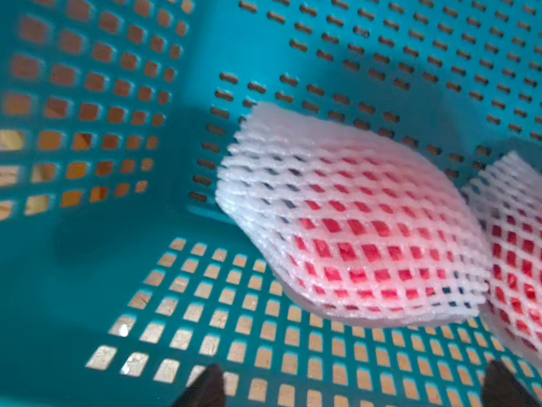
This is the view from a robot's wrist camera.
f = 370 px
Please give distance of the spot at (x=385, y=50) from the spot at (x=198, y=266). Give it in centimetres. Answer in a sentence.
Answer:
The straight-line distance between the spot at (x=385, y=50) and the spot at (x=198, y=266) is 14.4 centimetres.
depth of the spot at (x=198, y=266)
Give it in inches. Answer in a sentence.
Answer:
The camera is separated from the spot at (x=198, y=266) by 7.4 inches.
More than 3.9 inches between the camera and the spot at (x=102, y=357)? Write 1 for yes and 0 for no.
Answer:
1
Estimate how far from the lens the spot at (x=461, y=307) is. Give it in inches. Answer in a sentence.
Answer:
The distance between the lens and the spot at (x=461, y=307) is 6.0 inches.
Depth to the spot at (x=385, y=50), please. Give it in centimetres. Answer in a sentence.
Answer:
The spot at (x=385, y=50) sits 19.2 centimetres from the camera.
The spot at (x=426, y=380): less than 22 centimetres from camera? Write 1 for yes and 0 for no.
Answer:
1
